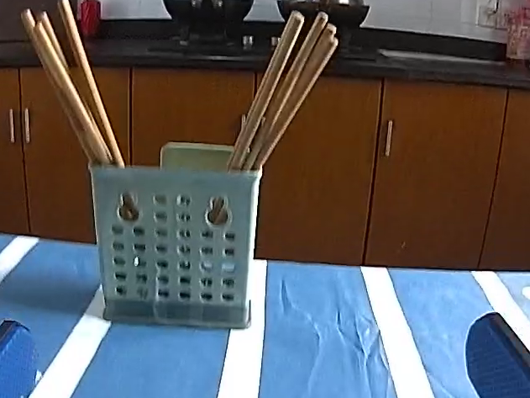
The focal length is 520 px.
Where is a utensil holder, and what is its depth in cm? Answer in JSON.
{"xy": [176, 224], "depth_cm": 40.6}
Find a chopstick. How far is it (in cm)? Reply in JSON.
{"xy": [237, 152], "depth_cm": 38.8}
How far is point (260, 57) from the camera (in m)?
1.531
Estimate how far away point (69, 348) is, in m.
0.390
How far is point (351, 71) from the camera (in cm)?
151.2
